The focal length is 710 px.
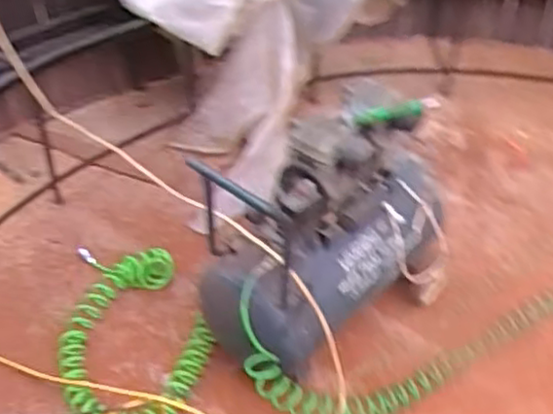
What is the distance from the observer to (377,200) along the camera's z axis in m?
1.578

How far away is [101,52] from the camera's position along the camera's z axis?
2.512 metres

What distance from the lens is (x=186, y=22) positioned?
1978 millimetres

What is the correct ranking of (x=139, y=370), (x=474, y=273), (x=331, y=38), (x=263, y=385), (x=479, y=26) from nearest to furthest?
(x=263, y=385), (x=139, y=370), (x=474, y=273), (x=331, y=38), (x=479, y=26)

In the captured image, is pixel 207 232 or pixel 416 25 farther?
pixel 416 25

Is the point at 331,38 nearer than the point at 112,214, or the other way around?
the point at 112,214

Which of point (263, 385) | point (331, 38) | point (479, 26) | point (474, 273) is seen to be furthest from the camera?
point (479, 26)

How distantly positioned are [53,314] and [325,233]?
0.730 metres

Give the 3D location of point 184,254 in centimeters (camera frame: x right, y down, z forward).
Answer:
(-24.1, 12.4, 184.5)

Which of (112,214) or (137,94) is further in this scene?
(137,94)

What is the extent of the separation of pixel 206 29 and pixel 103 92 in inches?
29.93

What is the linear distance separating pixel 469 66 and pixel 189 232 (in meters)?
1.310

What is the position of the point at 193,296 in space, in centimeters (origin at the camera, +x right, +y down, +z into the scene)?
(-21.2, 22.9, 179.5)

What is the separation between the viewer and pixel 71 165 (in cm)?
222.9

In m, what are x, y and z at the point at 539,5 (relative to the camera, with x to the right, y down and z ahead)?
(0.959, -0.736, 2.597)

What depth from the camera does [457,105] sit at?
2.496 m

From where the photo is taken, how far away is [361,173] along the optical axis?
138.7 centimetres

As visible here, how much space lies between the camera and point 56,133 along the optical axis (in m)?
2.248

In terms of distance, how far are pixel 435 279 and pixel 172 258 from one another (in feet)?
2.192

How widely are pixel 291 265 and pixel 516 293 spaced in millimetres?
690

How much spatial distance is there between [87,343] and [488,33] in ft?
6.452

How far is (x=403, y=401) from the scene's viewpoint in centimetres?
156.4

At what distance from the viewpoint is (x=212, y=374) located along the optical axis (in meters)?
1.616
